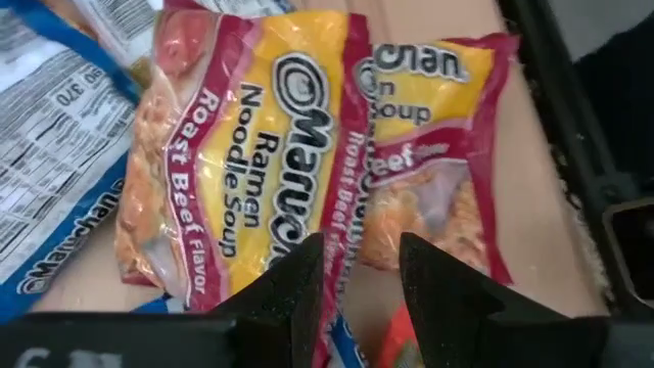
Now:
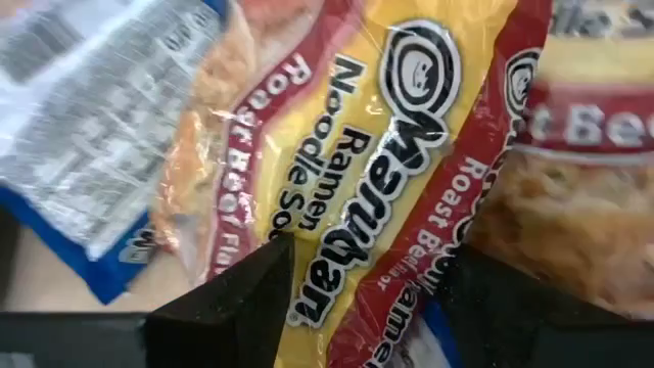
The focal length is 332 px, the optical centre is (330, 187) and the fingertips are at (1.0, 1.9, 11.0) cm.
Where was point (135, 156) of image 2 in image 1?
[29, 199]
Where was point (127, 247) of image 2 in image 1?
[24, 279]
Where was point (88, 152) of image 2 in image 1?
out of view
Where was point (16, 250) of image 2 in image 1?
out of view
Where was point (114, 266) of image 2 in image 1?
[8, 297]
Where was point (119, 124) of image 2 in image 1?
[13, 172]
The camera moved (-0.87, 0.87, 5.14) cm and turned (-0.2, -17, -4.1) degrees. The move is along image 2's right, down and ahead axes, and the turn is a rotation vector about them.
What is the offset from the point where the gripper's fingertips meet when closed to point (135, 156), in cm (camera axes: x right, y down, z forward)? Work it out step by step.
Match in image 1: (29, 199)
Lens distortion: small
Without the rotation = (29, 199) rotated by (0.2, 17, 4.1) degrees = (174, 181)
Parallax in x = 174 − 135 = 39 px
Pixels from centre = 174 − 330 = -156 px
Depth = (focal length × move right − pixels from centre × move ahead) / parallax = (332 × (-0.87) − (-156) × 5.14) / 39 = (-288.84 − (-801.84)) / 39 = 513 / 39 = 13.2 cm
Right of the camera = (x − centre x) × depth / focal length = (135 − 330) × 13.2 / 332 = -7.8 cm
Down from the camera = (y − centre y) × depth / focal length = (156 − 187) × 13.2 / 332 = -1.2 cm
Offset = (right, down, depth) − fingertips = (-7.8, -1.2, 13.2) − (1.0, 1.9, 11.0) = (-8.8, -3.1, 2.2) cm
Is that point where the fingertips would close? no
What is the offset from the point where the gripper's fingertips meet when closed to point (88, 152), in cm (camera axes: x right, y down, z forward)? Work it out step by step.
Match in image 1: out of view, so can't triangulate
Depth by eye ≈ 13.5 cm
Right of the camera ≈ -10.0 cm
Down from the camera ≈ -1.4 cm
Offset = (right, down, depth) − fingertips = (-10.0, -1.4, 13.5) − (1.0, 1.9, 11.0) = (-11.0, -3.3, 2.5) cm
Is that point where the fingertips would close? no
